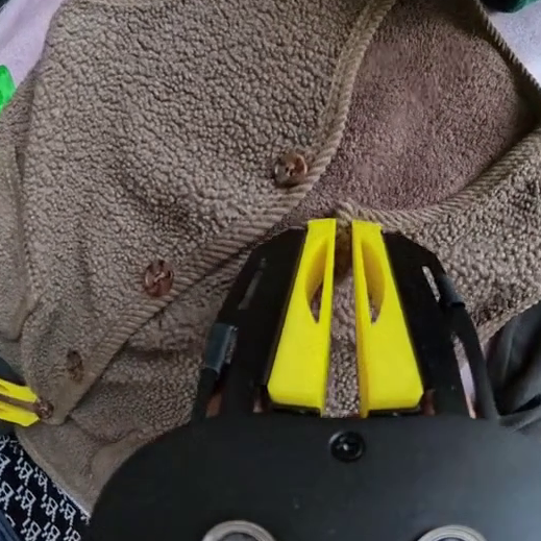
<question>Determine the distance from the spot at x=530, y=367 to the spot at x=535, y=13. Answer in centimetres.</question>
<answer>36.3cm</answer>
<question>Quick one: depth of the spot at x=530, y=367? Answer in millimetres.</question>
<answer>176mm</answer>
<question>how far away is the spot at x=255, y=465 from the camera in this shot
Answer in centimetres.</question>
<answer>5.0cm</answer>
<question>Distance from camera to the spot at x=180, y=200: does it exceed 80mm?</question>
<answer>Yes</answer>
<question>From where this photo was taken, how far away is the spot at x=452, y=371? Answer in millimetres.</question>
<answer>59mm</answer>
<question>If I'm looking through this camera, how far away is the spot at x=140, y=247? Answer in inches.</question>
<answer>8.1in</answer>
